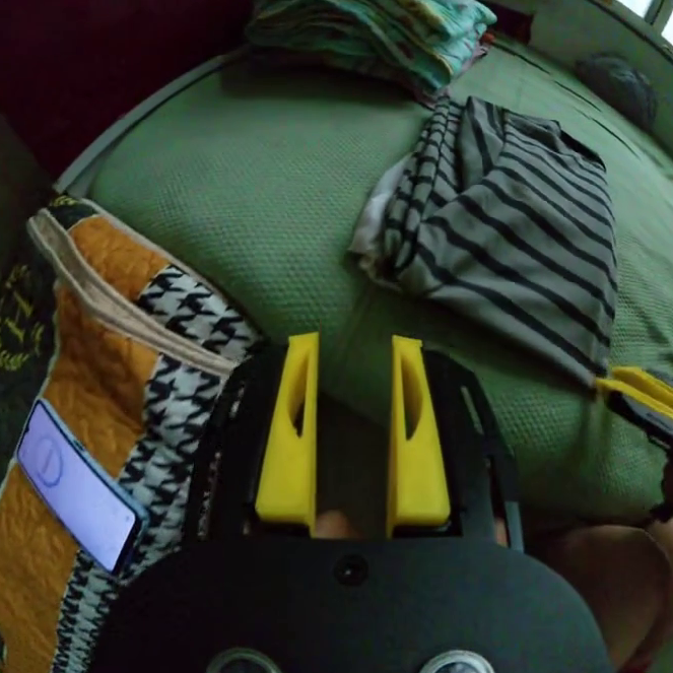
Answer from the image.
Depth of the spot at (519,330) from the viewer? 0.27 meters
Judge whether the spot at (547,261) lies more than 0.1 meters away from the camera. Yes
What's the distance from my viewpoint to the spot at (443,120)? 0.35 meters
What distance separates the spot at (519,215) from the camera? 0.28 meters
